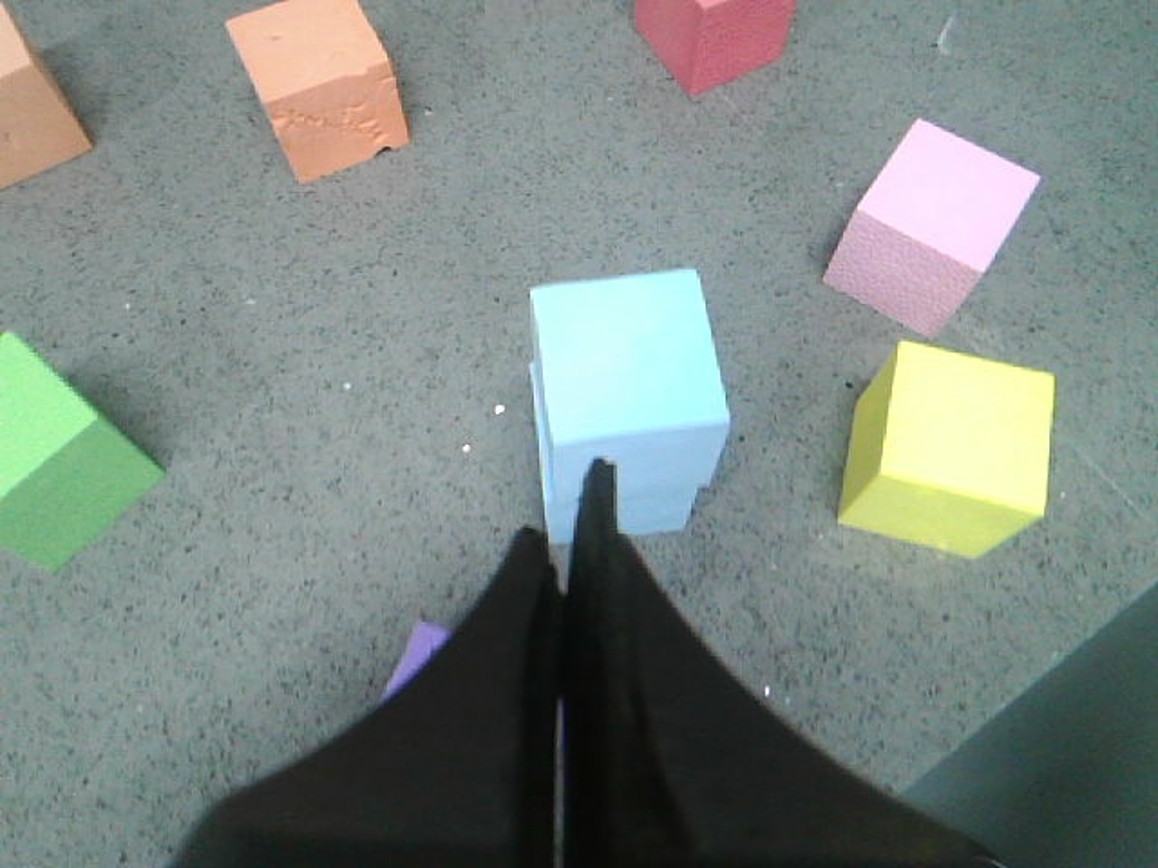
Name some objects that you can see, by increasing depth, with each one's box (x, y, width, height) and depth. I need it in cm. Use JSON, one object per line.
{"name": "light blue cube", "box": [530, 269, 199, 273], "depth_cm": 28.5}
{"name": "yellow cube", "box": [838, 342, 217, 215], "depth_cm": 33.5}
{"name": "green cube", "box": [0, 333, 163, 237], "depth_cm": 34.7}
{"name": "pink cube", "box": [823, 119, 217, 217], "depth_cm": 38.5}
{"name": "orange cube", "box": [226, 0, 183, 183], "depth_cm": 41.8}
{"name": "orange cube", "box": [0, 4, 92, 184], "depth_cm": 44.9}

